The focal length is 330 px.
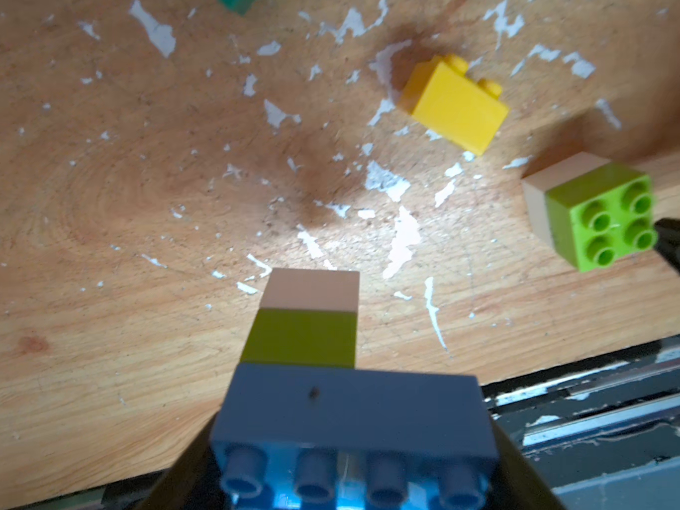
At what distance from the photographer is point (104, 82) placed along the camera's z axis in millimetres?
137

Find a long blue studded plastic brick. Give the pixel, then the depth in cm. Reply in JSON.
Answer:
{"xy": [353, 413], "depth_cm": 7.4}

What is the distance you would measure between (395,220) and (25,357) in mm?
220

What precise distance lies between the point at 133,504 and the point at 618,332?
1.168 feet

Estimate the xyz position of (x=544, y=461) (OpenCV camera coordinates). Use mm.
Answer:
(161, 151, 267)

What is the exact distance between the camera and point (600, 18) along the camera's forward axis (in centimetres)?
13.3

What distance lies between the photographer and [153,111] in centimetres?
14.3

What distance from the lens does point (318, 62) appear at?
0.137 metres

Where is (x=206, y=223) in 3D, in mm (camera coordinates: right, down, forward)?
(-65, -15, 166)

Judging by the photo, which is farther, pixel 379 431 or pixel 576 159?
pixel 576 159

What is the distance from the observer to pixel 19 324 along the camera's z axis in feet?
0.615

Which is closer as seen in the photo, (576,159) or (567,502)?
(576,159)

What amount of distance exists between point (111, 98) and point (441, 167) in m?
0.148

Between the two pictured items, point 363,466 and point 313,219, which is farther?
point 313,219

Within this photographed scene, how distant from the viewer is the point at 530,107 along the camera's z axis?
0.148 m

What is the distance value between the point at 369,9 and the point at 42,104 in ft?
0.460

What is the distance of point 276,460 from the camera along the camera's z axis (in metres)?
0.074

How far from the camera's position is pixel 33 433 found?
0.224 metres

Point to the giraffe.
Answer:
(312, 289)
